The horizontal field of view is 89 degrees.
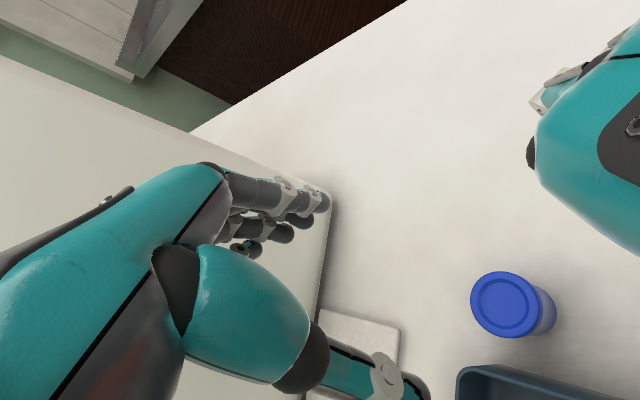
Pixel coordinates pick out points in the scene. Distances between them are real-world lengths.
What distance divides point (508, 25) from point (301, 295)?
0.343 metres

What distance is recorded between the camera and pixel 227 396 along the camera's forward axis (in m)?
0.300

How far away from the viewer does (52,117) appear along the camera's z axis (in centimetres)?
23.0

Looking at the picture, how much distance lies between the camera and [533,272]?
9.46 inches

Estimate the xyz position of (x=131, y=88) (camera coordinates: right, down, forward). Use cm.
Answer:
(-111.0, -65.7, 192.4)

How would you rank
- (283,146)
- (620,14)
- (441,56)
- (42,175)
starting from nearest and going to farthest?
1. (42,175)
2. (620,14)
3. (441,56)
4. (283,146)

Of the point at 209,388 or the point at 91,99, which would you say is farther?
the point at 209,388

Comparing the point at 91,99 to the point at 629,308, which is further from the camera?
the point at 91,99

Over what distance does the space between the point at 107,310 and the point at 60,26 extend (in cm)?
213.4

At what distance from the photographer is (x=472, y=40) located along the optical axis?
1.107 feet

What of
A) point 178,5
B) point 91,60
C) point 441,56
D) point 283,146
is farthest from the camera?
point 91,60

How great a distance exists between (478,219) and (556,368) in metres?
0.116

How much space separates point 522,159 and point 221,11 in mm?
1235

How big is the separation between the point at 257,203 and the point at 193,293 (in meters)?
0.049

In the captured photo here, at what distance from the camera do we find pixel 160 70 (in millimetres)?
2041

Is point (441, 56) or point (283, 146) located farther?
point (283, 146)

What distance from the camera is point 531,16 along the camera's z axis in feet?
0.976

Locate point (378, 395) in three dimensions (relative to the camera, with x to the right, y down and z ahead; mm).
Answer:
(13, 44, 73)

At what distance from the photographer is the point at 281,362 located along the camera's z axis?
0.060 m

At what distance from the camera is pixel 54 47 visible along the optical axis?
158.7 centimetres

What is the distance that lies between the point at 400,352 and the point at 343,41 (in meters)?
0.447

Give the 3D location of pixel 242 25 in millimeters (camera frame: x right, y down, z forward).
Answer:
(-292, -658, 1231)

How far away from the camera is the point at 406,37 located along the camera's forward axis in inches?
16.21
